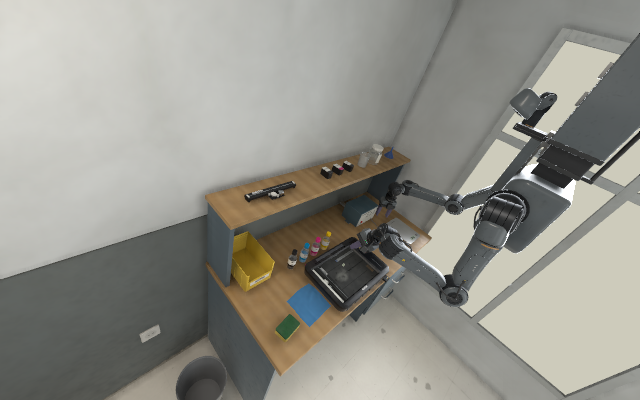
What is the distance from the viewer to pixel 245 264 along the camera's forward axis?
1.318 metres

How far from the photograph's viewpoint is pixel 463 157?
166.8cm

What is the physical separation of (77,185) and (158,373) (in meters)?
1.363

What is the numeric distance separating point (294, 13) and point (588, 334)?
86.10 inches

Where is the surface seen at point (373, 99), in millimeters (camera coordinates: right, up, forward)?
(302, 568, 1470)

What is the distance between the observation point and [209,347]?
5.583ft

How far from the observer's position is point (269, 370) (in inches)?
43.05

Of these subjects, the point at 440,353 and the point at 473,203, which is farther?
the point at 440,353

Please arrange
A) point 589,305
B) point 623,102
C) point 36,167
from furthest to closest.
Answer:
point 589,305 > point 623,102 > point 36,167

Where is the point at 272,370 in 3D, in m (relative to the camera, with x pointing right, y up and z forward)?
(-0.195, -0.700, 1.069)

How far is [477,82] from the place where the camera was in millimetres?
1508

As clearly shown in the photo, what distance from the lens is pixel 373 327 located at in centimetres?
211.3

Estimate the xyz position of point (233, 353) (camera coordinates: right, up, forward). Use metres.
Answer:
(-0.468, -0.831, 1.409)

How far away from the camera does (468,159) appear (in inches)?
65.02

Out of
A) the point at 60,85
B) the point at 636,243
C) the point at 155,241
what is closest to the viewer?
the point at 60,85

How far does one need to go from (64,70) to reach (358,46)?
1008 millimetres

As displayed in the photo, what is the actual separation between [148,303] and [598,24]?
235.7cm

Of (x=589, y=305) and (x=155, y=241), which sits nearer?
(x=155, y=241)

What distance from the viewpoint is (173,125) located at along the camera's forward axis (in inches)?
31.57

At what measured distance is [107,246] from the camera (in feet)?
2.898

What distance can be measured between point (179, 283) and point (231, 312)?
0.286 meters

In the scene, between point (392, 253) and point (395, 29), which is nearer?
point (392, 253)

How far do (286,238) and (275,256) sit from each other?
0.503ft
